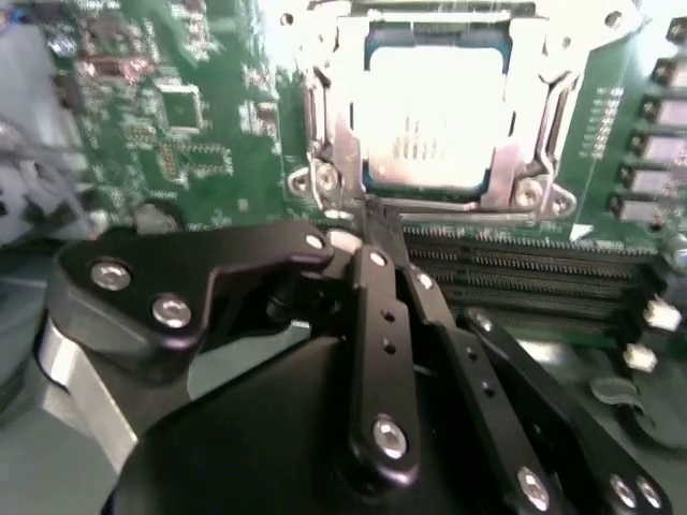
Query: What's the camera's distance to the spot at pixel x=288, y=431 in cm? Reply in plain English.
Result: The image puts the spot at pixel x=288, y=431 at a depth of 6.6 cm.
Query: From where the camera sits, does the cpu cover seen at x=526, y=161 lie nearer than the spot at pixel x=417, y=251? Reply YES or NO.
Result: YES.
Query: camera to the spot at pixel x=348, y=482 distance pls
(in cm) Reply in plain English.
Result: The depth of the spot at pixel x=348, y=482 is 6.1 cm.
Query: Work out whether the spot at pixel x=485, y=170 or the spot at pixel x=187, y=245 is the more distant one. Reply in plain English.
Result: Of the spot at pixel x=485, y=170 and the spot at pixel x=187, y=245, the more remote from the camera is the spot at pixel x=485, y=170.
Query: Depth to the spot at pixel x=524, y=138, please. (in cm) Reply in plain English.
Result: The spot at pixel x=524, y=138 lies at roughly 13.2 cm from the camera.
Query: Is the camera more than 8 cm away from the spot at pixel x=403, y=237? Reply YES or NO.
Result: YES.
Query: Give me the direct distance from the spot at pixel x=524, y=138 to the cpu cover seen at x=526, y=161. (in cm) Reply in plain English.
Result: The spot at pixel x=524, y=138 and the cpu cover seen at x=526, y=161 sit about 0.8 cm from each other.
Query: What's the straight distance from the spot at pixel x=348, y=482 over to the spot at pixel x=417, y=251 in cm? Reply in plain English.
Result: The straight-line distance between the spot at pixel x=348, y=482 and the spot at pixel x=417, y=251 is 11.4 cm.
